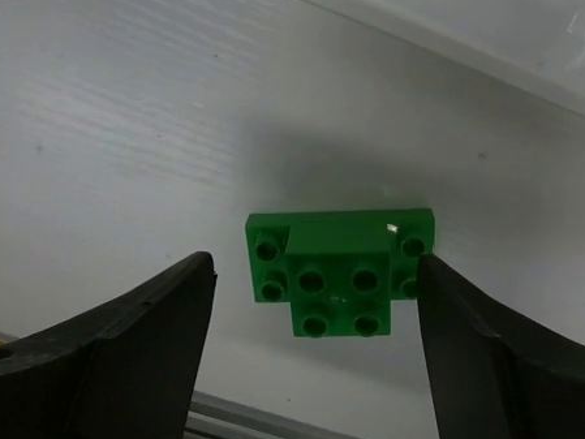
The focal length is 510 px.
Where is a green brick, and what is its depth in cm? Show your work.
Pixel: (338, 265)
Opposite edges: (340, 213), (343, 335)
Size in pixels = sqrt((343 - 340)^2 + (335 - 213)^2) = 122 px
Actual size: about 3.9 cm
Depth = focal length * actual size / size in pixels = 510 * 3.9 / 122 = 16.3 cm
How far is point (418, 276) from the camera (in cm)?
14.9
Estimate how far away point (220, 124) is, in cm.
16.4
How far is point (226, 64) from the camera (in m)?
0.156
